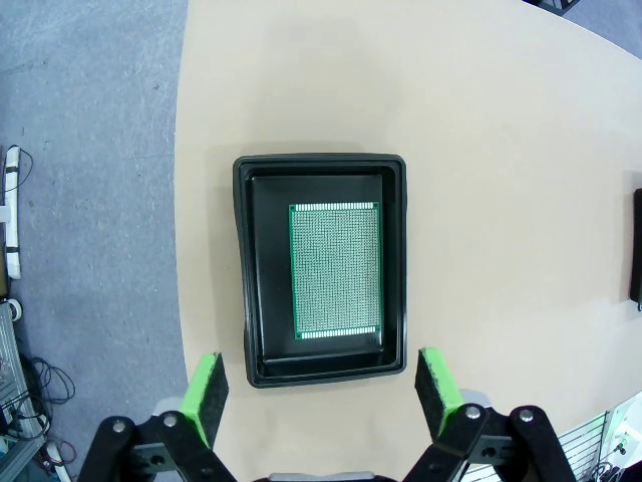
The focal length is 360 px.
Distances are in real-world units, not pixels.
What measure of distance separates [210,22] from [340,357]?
0.334 metres

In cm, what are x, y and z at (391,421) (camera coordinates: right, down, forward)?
(7.3, 18.3, 34.5)

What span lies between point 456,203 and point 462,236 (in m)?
0.033

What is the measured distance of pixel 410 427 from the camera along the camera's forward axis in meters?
0.350

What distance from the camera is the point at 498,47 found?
329mm

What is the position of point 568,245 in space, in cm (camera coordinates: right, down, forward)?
(29.7, 0.0, 36.6)

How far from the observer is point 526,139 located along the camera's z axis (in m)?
0.343

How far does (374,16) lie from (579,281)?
0.391 m

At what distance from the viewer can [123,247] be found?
1.110 meters

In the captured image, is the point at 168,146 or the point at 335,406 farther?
the point at 168,146

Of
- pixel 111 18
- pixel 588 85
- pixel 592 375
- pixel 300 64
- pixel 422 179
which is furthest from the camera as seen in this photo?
pixel 111 18

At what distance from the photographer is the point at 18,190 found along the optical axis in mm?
1012

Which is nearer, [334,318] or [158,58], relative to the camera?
[334,318]

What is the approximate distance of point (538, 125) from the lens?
0.345 meters

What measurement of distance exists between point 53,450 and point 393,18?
6.170 feet

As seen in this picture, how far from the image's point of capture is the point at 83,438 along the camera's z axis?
1.132m

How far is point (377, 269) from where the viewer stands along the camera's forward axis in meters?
0.322

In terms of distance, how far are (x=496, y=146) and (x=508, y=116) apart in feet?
0.131

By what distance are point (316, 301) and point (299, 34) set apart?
245 mm

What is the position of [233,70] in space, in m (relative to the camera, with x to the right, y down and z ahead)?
(-0.078, -0.155, 0.288)

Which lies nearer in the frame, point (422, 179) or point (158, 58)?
point (422, 179)

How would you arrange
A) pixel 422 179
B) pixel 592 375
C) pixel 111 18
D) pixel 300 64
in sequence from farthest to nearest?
pixel 111 18 → pixel 592 375 → pixel 422 179 → pixel 300 64

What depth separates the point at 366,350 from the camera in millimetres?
328
